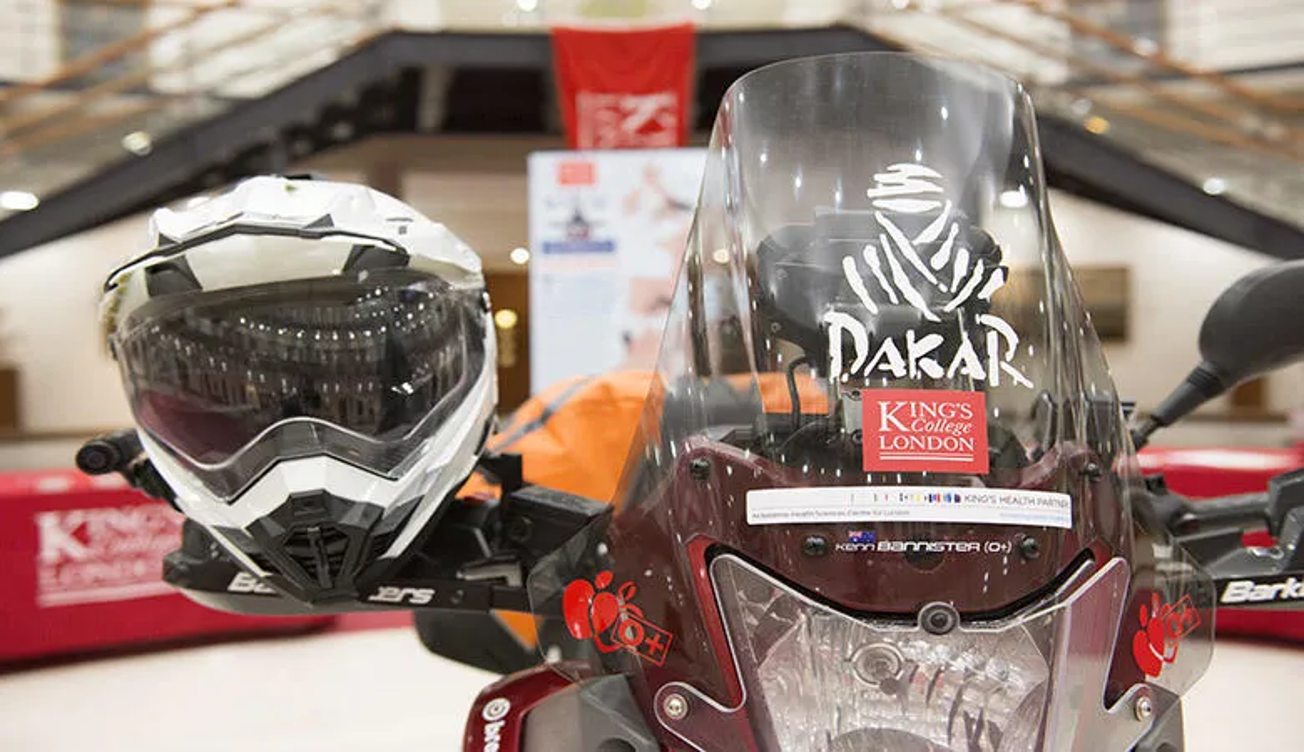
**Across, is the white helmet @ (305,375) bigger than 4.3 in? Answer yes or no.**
yes

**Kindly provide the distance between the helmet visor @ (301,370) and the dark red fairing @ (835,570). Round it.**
They're about 45 cm apart.

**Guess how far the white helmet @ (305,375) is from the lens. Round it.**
About 107 cm from the camera.

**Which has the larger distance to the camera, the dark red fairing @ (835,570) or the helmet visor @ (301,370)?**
I think the helmet visor.

